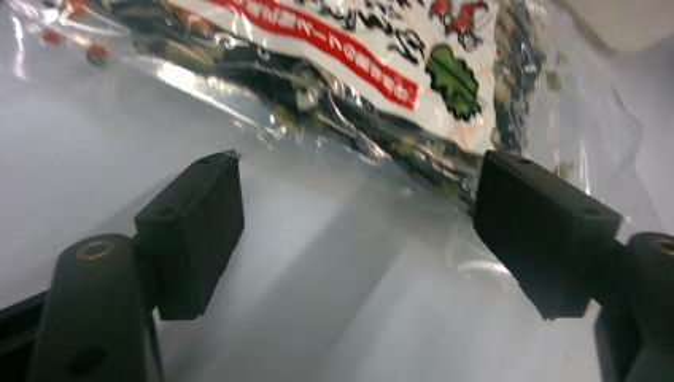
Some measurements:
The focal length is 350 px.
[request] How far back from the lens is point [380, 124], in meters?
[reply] About 0.113 meters
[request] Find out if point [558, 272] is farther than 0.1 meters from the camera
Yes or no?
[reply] No
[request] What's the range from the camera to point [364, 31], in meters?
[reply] About 0.124 meters
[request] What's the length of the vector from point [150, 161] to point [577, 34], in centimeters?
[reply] About 26.6 centimeters
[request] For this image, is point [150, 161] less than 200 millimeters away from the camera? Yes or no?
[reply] Yes
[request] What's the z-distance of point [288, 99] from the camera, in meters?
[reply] About 0.103 meters
